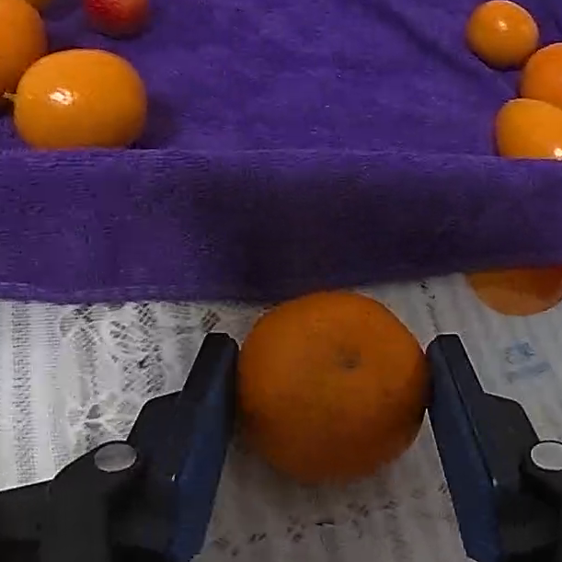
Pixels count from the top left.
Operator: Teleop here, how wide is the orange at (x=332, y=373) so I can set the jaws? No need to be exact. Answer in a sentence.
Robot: It's about 0.04 metres across.
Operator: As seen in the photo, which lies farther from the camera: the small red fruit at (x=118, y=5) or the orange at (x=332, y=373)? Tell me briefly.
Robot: Probably the small red fruit.
